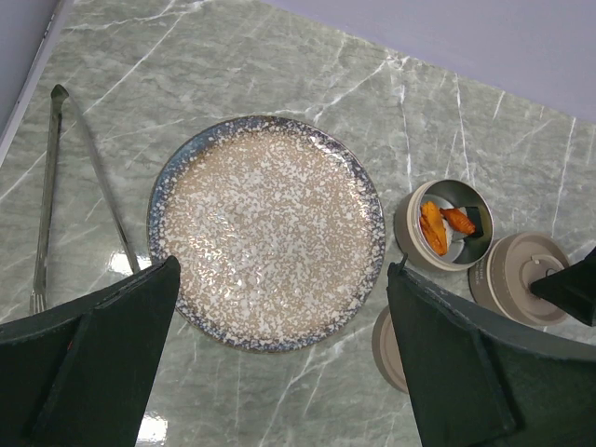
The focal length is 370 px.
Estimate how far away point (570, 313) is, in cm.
38.2
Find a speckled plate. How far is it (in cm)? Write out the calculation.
Pixel: (265, 209)
Opposite edges: (213, 127), (323, 338)
Apparent span = √((323 - 213)² + (338 - 127)²) = 238 px
Real span ≈ 27.0 cm
Distance = focal length × real span / apparent span = 370 × 27.0 / 238 = 42.0 cm
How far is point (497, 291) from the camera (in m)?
0.437
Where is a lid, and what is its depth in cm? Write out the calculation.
Pixel: (386, 349)
Opposite edges: (378, 317), (394, 387)
Apparent span = √((394 - 378)² + (387 - 317)²) = 72 px
Real span ≈ 7.9 cm
Distance = focal length × real span / apparent span = 370 × 7.9 / 72 = 40.6 cm
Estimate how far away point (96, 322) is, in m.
0.089
